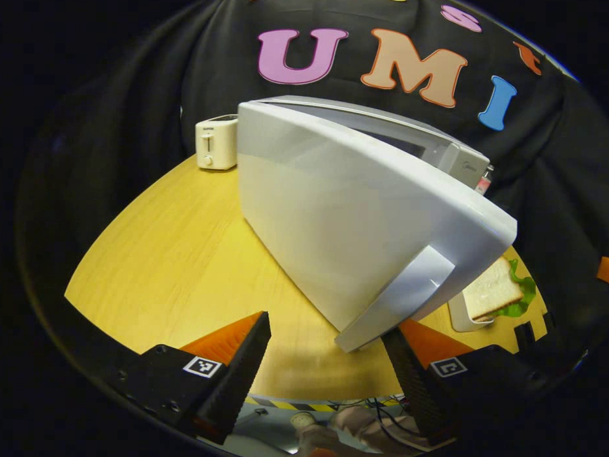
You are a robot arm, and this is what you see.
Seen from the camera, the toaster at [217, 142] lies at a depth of 49.3 cm.
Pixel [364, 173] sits 11.4 cm from the camera.
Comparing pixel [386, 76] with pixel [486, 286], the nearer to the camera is pixel [486, 286].
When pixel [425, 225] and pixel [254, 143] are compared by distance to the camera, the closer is pixel [425, 225].
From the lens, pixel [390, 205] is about 10.7 cm away.
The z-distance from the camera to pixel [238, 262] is 32.7 cm.
